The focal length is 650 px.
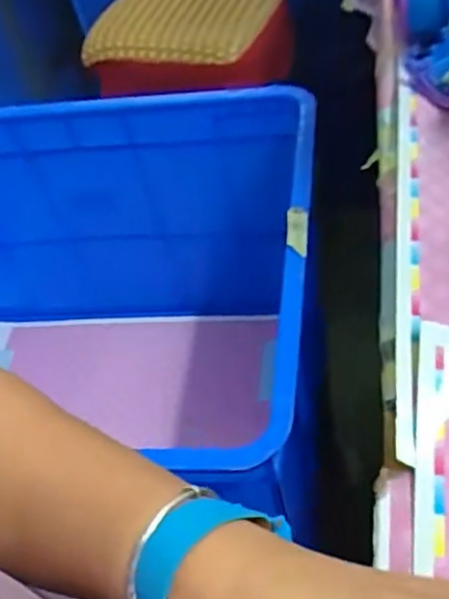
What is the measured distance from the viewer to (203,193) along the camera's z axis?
2.759 ft

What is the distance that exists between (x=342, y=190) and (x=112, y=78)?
482 mm

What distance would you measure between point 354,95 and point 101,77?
0.428 meters

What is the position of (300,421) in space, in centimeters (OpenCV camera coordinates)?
(10.3, 16.5, 87.1)

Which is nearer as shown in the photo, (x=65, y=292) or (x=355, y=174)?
(x=65, y=292)

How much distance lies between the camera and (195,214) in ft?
2.837

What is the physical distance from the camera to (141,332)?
101.3 cm

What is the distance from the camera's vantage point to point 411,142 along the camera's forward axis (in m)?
0.464

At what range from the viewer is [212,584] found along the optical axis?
21.8cm

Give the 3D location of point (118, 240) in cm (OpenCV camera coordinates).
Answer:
(-14.4, -7.8, 93.3)

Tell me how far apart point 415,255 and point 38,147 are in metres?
0.566

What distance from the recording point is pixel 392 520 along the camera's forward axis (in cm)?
29.4

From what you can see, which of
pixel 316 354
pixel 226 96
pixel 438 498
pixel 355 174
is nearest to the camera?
pixel 438 498

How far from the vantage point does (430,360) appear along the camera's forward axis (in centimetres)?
33.5

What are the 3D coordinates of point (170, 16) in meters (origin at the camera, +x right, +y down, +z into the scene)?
(-0.087, -0.465, 1.168)

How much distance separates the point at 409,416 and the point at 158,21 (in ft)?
3.394

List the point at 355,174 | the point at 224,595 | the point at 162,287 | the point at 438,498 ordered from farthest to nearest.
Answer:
the point at 355,174 → the point at 162,287 → the point at 438,498 → the point at 224,595

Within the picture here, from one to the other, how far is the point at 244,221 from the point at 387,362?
19.49 inches

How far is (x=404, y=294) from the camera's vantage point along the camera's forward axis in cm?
38.0

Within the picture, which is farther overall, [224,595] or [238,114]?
[238,114]

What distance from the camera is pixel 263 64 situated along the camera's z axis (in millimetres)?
1099

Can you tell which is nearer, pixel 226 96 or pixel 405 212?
pixel 405 212

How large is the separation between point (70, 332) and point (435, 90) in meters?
0.694
